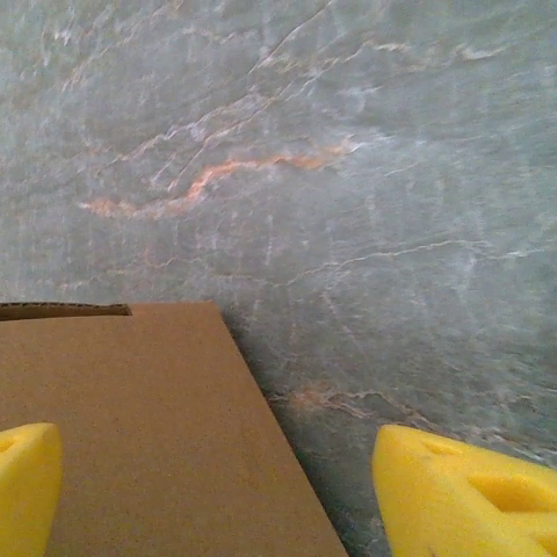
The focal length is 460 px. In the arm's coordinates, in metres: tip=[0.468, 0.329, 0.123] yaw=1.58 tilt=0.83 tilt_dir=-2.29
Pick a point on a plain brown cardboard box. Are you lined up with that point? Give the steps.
Plain brown cardboard box: at (180, 405)
Going straight down, the gripper lands at: (383, 380)
Gap right in the picture ≈ -0.037 m
Gap up in the picture ≈ -0.003 m
Picture right, in the arm's axes = (cos(yaw), sin(yaw)) = (cos(1.58), sin(1.58)) = (-0.009, 1.000)
Picture up, in the arm's axes = (-sin(yaw), cos(yaw)) = (-1.000, -0.009)
Move = gap right * picture right + gap up * picture up = -0.037 * (-0.009, 1.000) + (-0.003) * (-1.000, -0.009) = (0.003, -0.037) m
Target = tip + move = (0.468, 0.329) + (0.003, -0.037) = (0.471, 0.292) m
Length of the move = sqrt(0.003^2 + (-0.037)^2) = 0.037 m
Lined up (within 0.02 m)? 0.037 >= 0.02, so no
